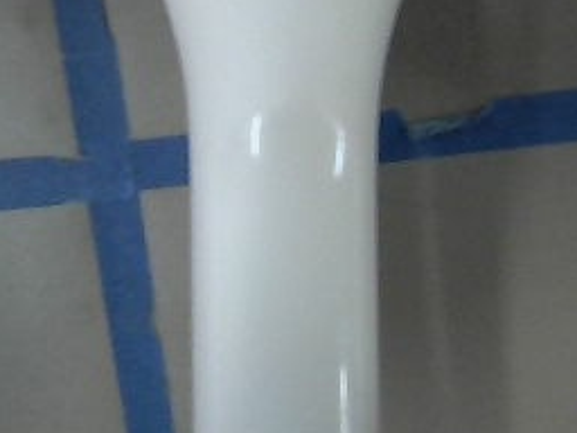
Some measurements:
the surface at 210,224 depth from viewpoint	12.3 centimeters
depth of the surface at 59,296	19.4 centimeters
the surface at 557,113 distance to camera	18.8 centimeters
